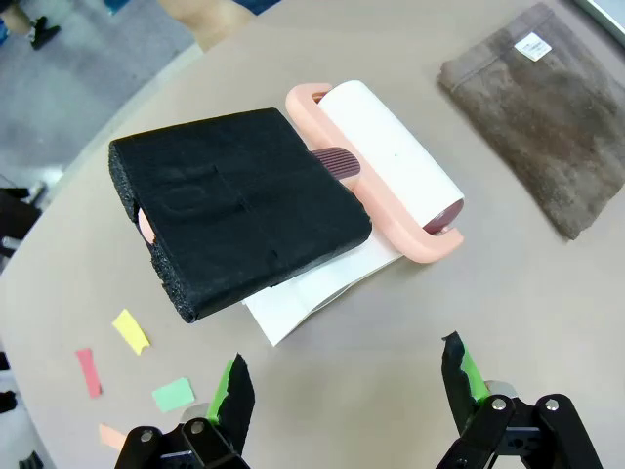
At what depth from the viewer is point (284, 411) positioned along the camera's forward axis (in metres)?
0.233

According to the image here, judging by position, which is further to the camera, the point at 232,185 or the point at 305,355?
the point at 305,355

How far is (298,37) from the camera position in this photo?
0.934ft

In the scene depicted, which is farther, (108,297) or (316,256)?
(108,297)

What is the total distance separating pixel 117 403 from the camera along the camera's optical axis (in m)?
0.258

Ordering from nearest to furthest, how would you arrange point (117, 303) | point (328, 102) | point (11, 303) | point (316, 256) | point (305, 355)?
point (316, 256), point (328, 102), point (305, 355), point (117, 303), point (11, 303)

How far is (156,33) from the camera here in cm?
135.7

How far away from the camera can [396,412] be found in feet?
0.718

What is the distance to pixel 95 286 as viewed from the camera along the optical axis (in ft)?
0.922

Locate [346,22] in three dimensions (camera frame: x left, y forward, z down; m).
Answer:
(-0.031, 0.279, -0.196)

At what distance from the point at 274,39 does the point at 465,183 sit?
0.688 feet

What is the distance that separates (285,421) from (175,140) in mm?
200

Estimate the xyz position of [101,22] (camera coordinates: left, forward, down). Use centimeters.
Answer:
(115.4, 143.2, -118.5)

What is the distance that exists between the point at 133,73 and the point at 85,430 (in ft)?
5.010

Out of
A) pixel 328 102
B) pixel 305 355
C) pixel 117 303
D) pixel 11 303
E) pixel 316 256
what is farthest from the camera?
pixel 11 303

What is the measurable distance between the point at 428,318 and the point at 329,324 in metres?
0.067

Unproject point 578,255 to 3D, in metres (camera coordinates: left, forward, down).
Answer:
(-0.198, 0.211, 0.012)

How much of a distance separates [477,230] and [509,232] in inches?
0.98

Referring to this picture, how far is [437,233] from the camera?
7.60 inches

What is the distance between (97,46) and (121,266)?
1783mm

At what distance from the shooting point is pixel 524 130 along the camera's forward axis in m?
0.222

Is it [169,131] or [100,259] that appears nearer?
[169,131]

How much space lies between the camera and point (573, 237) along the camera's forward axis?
20.5 centimetres
